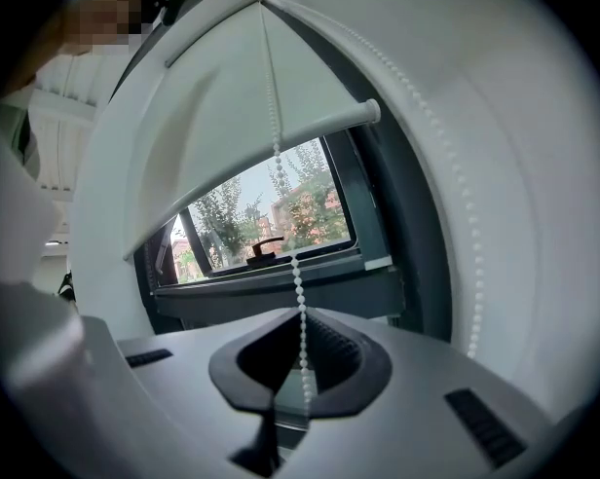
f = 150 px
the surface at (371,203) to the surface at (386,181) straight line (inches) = 1.2
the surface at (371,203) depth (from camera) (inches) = 6.3
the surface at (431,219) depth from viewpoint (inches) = 4.3
